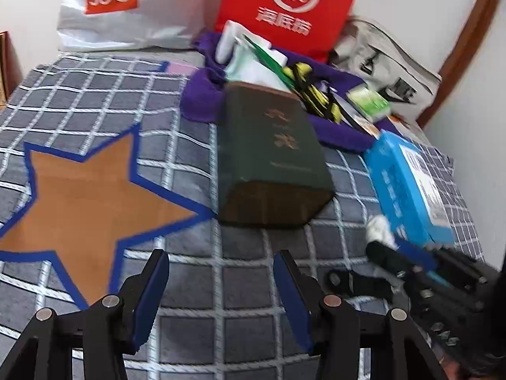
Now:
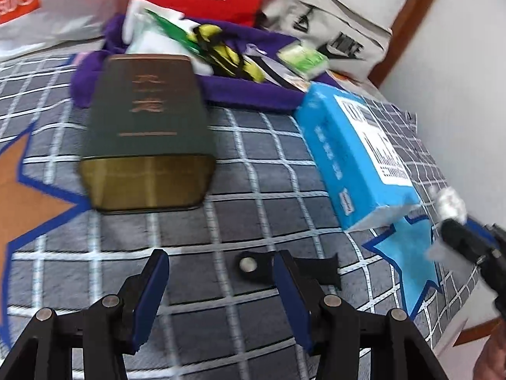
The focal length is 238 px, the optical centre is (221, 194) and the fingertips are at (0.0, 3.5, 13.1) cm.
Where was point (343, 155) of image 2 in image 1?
[405, 198]
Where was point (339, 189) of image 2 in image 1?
[397, 224]
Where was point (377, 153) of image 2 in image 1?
[429, 199]
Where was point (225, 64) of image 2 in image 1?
[316, 103]
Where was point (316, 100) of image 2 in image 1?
[386, 148]
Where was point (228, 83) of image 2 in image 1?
[318, 122]
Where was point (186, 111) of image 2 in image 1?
[312, 151]
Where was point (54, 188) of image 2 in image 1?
[175, 195]
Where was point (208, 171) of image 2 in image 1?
[322, 203]
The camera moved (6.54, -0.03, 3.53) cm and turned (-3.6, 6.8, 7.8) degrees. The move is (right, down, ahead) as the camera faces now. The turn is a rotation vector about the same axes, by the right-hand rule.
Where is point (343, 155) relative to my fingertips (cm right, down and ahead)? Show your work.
Match in image 1: (405, 198)
Lens distortion: too large to triangulate
Depth by eye ≈ 19.5 cm
Right of the camera ≈ 11.2 cm
Down from the camera ≈ -3.6 cm
Offset = (right, down, depth) - fingertips = (11.2, -3.6, 19.5) - (0.0, 3.5, 13.1) = (11.2, -7.1, 6.4) cm
Would closing now pinch that exact spot? no
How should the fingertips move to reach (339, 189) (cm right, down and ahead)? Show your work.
Match in image 1: (397, 224)
Lens distortion: too large to triangulate
Depth by eye ≈ 20.5 cm
Right of the camera ≈ 11.1 cm
Down from the camera ≈ -0.5 cm
Offset = (right, down, depth) - fingertips = (11.1, -0.5, 20.5) - (0.0, 3.5, 13.1) = (11.1, -4.0, 7.4) cm
Would closing now pinch that exact spot? no
